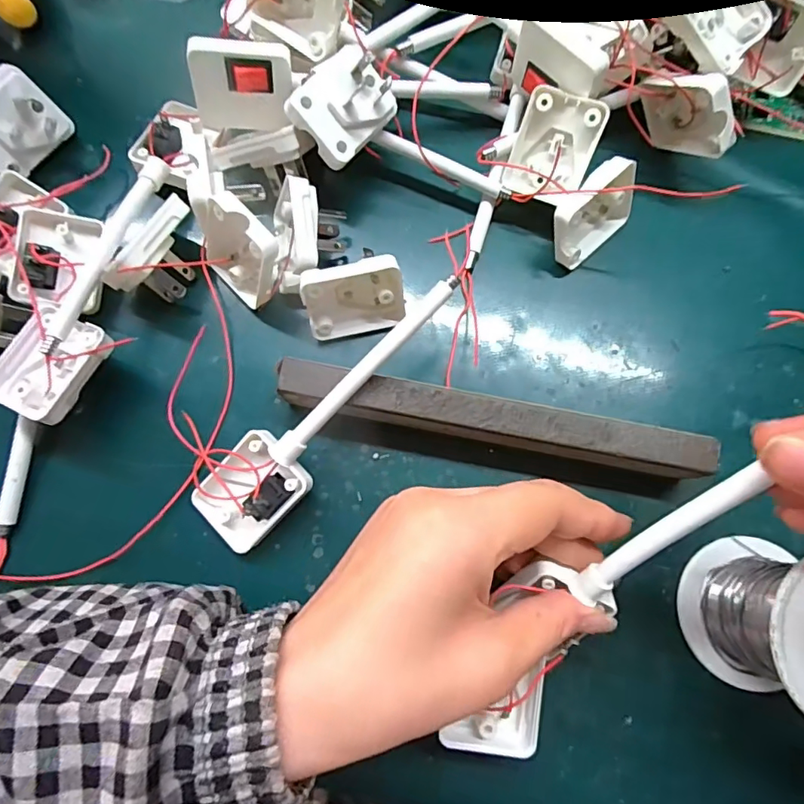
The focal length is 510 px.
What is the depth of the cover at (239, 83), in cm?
25.2
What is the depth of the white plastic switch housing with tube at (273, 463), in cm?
23.1
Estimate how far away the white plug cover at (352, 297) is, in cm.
25.3
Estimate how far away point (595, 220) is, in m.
0.254
